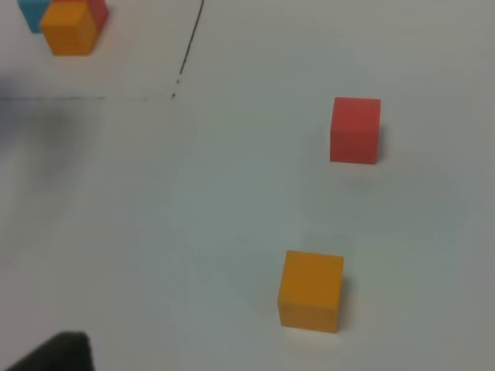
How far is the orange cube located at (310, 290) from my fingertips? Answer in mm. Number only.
237
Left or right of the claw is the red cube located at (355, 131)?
right
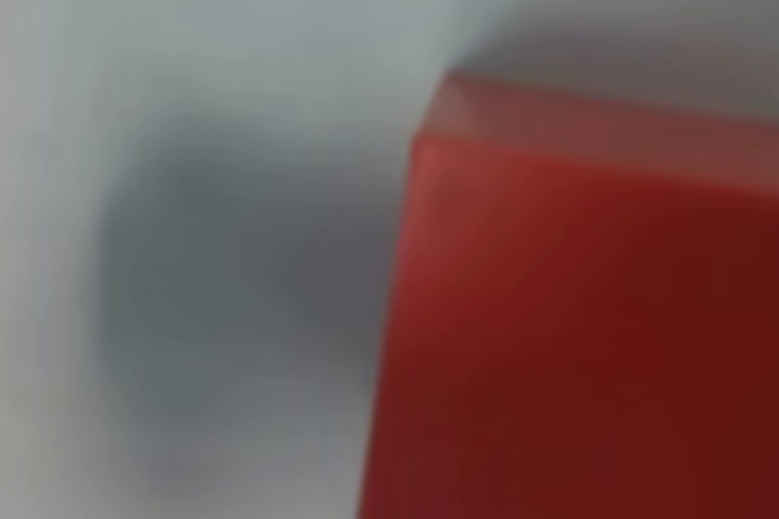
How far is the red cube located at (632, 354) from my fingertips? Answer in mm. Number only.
19
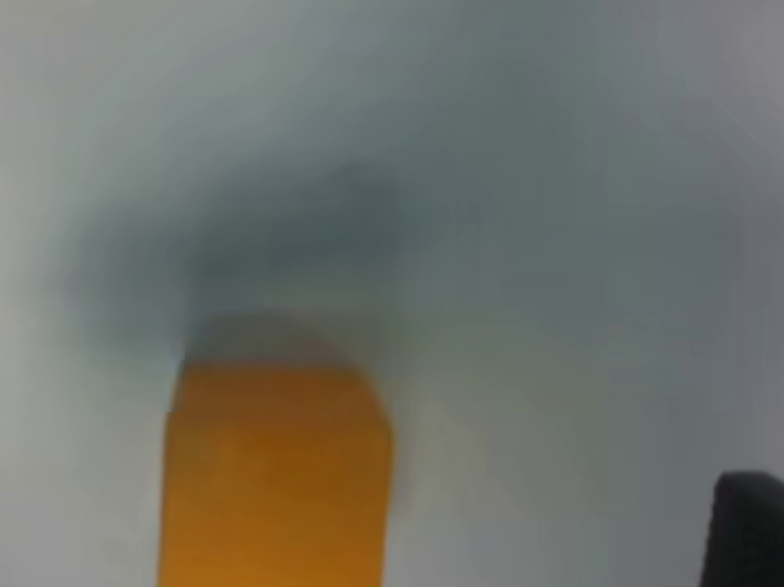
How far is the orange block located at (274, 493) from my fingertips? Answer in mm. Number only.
50
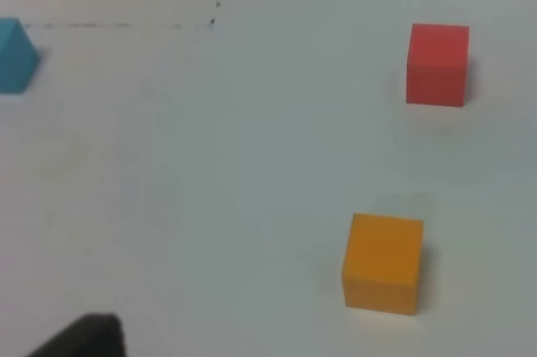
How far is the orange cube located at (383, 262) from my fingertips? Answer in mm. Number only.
237
